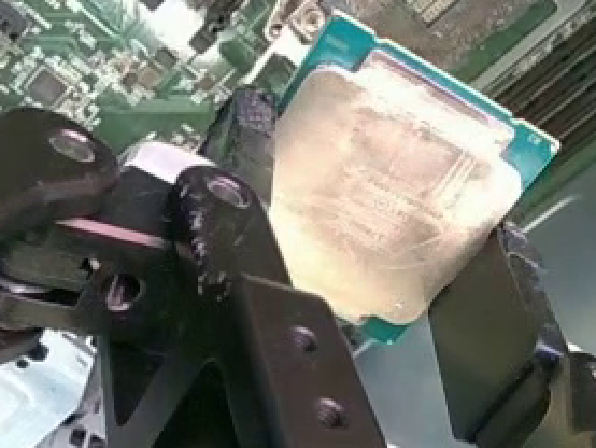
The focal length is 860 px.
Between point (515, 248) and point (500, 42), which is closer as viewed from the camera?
point (515, 248)

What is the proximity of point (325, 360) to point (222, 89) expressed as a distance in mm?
233

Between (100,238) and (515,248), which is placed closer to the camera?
(100,238)

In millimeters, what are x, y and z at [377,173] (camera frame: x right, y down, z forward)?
(13, -8, 142)

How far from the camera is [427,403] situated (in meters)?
0.31

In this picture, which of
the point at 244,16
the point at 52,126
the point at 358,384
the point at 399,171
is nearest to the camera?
the point at 358,384

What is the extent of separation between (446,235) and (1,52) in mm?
212

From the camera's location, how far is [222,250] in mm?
101

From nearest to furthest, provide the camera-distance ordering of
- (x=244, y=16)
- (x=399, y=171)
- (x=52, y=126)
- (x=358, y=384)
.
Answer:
(x=358, y=384) < (x=52, y=126) < (x=399, y=171) < (x=244, y=16)

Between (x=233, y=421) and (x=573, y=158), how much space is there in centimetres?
26.3

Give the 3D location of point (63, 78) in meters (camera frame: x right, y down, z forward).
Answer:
(-0.084, -0.052, 0.308)

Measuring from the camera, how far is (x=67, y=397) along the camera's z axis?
282 mm

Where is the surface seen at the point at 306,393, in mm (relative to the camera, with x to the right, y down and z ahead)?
(1, 16, 79)

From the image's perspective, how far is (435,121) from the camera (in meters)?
0.14

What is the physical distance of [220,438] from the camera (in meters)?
0.08

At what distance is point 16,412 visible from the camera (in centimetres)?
28.7

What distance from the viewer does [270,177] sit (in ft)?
0.42

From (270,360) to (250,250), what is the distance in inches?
0.96

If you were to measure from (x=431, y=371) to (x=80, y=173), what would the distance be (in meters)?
0.24

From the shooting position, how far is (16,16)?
29.6cm

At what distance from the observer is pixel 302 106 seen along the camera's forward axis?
13.7 cm

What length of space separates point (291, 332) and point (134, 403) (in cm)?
2.9
